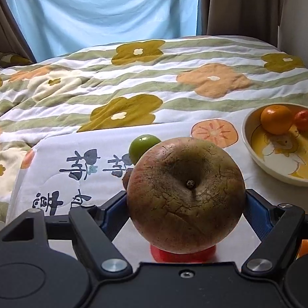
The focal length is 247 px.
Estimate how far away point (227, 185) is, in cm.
12.5
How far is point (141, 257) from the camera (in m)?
0.27
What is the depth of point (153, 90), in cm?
90.6
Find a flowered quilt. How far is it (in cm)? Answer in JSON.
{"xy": [132, 85], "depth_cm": 95.1}
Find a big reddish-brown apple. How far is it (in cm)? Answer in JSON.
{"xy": [187, 195], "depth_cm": 12.0}
